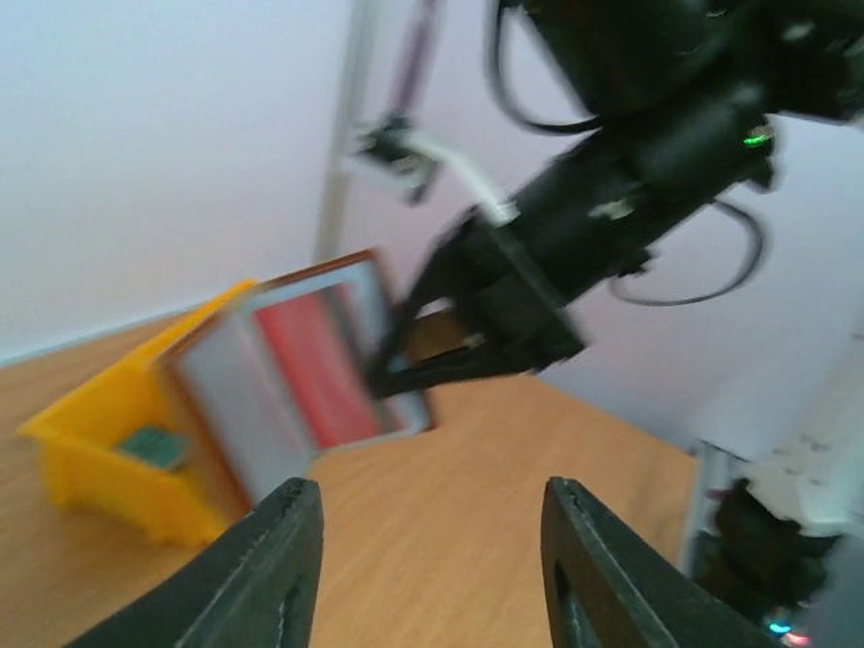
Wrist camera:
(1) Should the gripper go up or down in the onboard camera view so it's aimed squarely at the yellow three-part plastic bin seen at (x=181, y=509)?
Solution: down
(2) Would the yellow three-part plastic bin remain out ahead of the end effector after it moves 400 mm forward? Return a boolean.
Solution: false
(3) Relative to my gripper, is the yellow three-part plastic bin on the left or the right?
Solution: left
